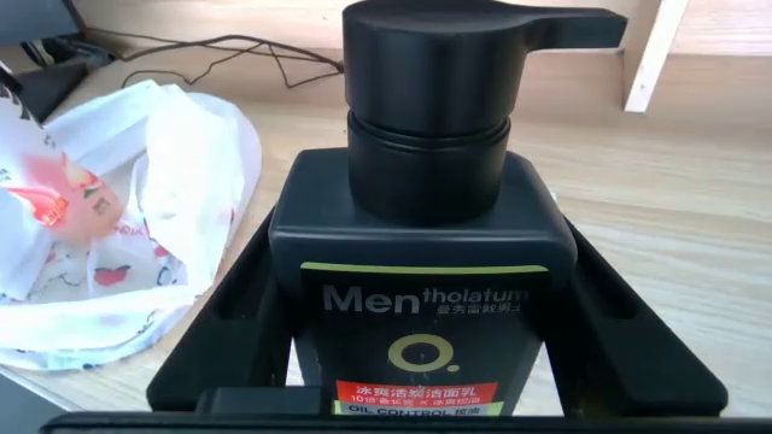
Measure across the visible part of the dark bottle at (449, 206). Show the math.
Real size ≈ 6.7 cm
Edge pixels: (290, 172), (570, 232)
Size in pixels = √((570 − 290)² + (232 − 172)²) = 286 px
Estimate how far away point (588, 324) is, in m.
0.080
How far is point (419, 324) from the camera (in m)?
0.092
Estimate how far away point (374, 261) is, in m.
0.083
